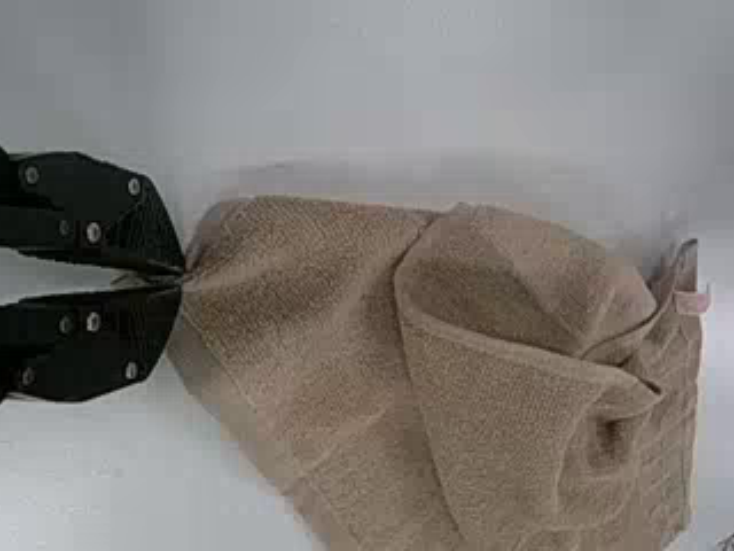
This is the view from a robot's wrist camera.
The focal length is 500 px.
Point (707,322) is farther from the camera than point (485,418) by 15.0 cm.
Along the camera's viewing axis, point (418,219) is 23.4 cm out.
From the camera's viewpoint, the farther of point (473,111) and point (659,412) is point (659,412).
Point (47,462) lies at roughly 19.4 cm from the camera.
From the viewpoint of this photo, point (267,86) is 18.8 cm away.
